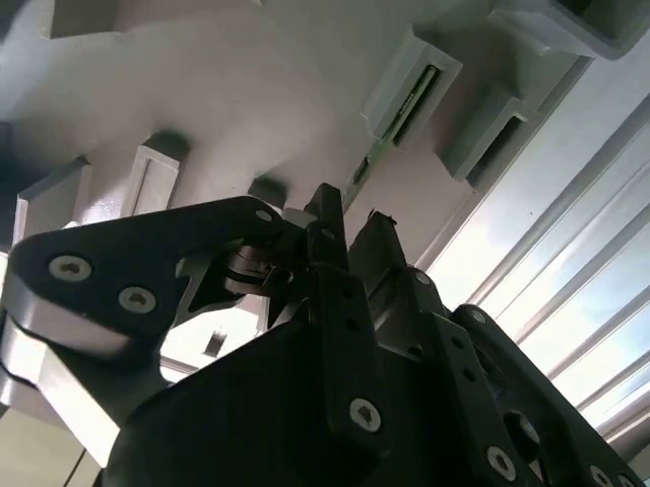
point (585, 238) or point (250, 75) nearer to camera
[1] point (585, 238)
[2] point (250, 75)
[2] point (250, 75)
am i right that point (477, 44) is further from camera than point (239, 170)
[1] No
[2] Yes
[1] No
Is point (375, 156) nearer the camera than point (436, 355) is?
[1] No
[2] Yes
[1] No
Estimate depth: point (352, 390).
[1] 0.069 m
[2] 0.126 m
[1] 0.069 m
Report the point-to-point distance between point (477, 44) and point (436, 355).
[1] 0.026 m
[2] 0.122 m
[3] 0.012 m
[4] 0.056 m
[2] 0.122 m
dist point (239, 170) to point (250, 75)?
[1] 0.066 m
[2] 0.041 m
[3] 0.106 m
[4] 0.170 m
[2] 0.041 m
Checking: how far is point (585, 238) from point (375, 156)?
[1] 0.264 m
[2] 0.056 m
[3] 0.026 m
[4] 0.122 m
[4] 0.122 m
